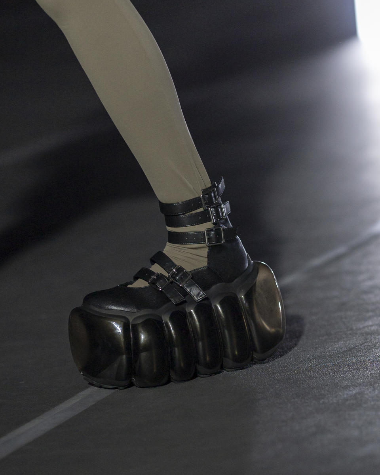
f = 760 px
(1) what is distance of the shoe upper to the camera
Give it in centimetres. Reply in plain English.
Solution: Its depth is about 107.3 cm.
(2) what is distance of the ankle strap at pixel x=204, y=236 to the camera
Give it in centimetres. Reply in plain English.
Solution: Its depth is about 109.7 cm.
(3) what is distance of the shoe heel at pixel x=263, y=312 to the camera
Give it in centimetres. Reply in plain English.
Solution: Its depth is about 108.6 cm.
